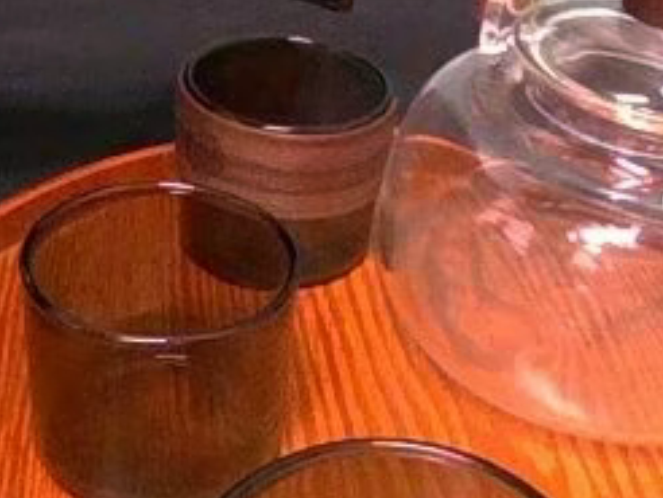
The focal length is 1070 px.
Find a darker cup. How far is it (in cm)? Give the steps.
Position in the image: (160, 353)
Opposite edges: (28, 349), (289, 349)
Apparent size = 289 − 28 = 261 px
Actual size ≈ 6.0 cm
Distance from the camera = focal length × actual size ÷ apparent size = 1070 × 6.0 ÷ 261 = 24.6 cm
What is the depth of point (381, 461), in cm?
18.9
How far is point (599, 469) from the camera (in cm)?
29.2
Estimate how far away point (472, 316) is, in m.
0.288
